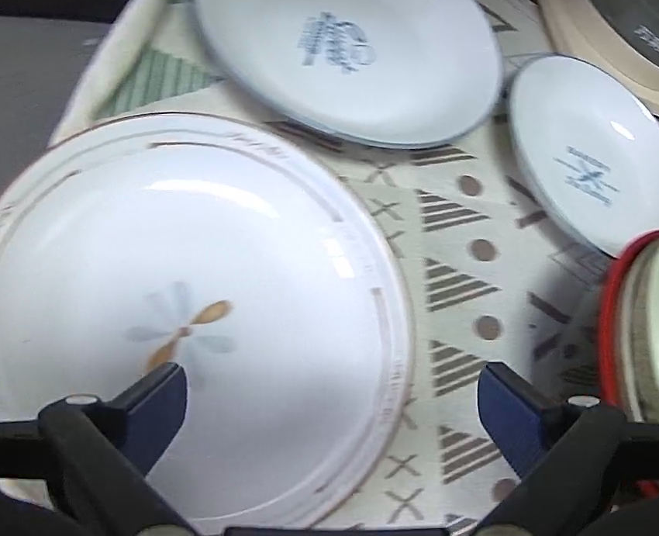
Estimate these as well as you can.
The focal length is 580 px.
Please tell me the depth of point column 66, row 66 as seen from the camera. [centimetres] Leave out the unit. -> 29.0
Tell me if point column 281, row 292 is nearer to the camera than 50 cm. True or false? -> True
which one is more distant point column 168, row 482 or point column 495, row 503 -> point column 495, row 503
Estimate how far point column 351, row 428 lies from point column 495, row 503 in the physical scene. [centimetres] Leave out the unit. -> 9.5
Taking point column 210, row 516 as the closer one, how much farther is point column 255, row 307? [centimetres] Leave out the unit. -> 4.7
Point column 351, row 428 — depth? [centimetres] Leave out the unit. -> 24.4
How far is point column 168, row 482 away from point column 210, row 516? [centimetres] Leave out the unit. -> 2.3
